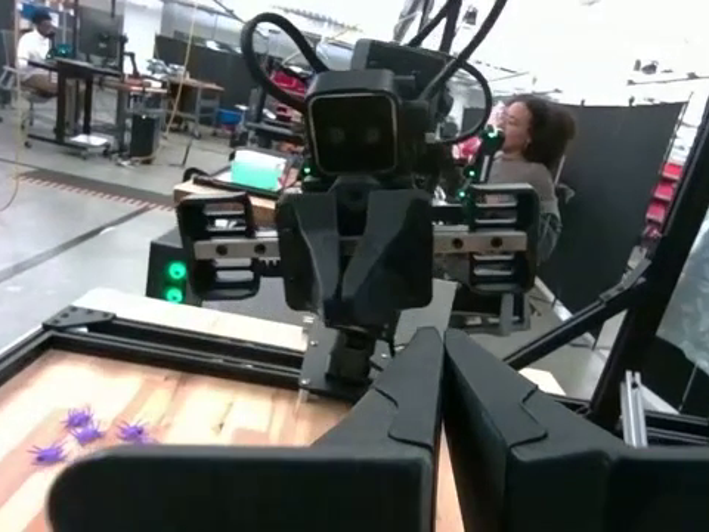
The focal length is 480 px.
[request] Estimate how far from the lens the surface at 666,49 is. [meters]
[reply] 4.13
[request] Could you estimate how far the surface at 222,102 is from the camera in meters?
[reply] 5.35
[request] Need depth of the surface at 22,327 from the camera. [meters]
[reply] 2.20
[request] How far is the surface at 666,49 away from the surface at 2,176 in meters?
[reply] 5.83
